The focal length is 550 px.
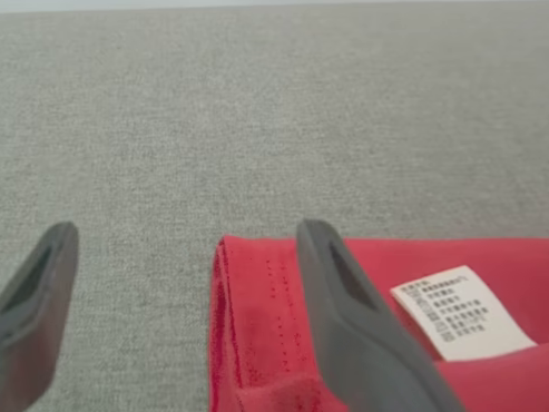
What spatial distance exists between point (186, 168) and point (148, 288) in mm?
63

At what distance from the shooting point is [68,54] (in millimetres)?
300

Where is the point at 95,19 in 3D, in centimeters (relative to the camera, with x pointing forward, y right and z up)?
(34.5, -11.7, 12.4)

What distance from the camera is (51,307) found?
0.271 feet

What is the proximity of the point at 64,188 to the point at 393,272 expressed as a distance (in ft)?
0.42

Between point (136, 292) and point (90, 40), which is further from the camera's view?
point (90, 40)

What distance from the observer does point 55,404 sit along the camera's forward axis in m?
0.15

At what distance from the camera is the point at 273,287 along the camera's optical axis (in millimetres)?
161

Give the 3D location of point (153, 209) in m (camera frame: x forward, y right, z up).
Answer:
(0.202, -0.046, -0.001)

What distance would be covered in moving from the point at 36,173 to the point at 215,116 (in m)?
0.09

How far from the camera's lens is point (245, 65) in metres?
0.30

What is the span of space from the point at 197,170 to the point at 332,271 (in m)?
0.13

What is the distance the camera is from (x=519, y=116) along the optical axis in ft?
0.90

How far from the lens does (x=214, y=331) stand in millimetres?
163

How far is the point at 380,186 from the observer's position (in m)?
0.23

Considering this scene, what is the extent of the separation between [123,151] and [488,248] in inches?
5.67

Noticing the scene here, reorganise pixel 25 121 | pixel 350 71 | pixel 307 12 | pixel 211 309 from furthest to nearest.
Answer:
1. pixel 307 12
2. pixel 350 71
3. pixel 25 121
4. pixel 211 309

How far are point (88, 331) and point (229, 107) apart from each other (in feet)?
0.45

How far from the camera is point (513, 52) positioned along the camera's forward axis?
0.34m

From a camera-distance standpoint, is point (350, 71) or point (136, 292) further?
point (350, 71)

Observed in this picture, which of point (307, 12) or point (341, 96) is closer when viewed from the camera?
point (341, 96)

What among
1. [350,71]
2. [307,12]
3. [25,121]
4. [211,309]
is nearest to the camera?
[211,309]

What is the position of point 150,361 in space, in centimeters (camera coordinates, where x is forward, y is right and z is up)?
(15.9, -3.7, -4.7)
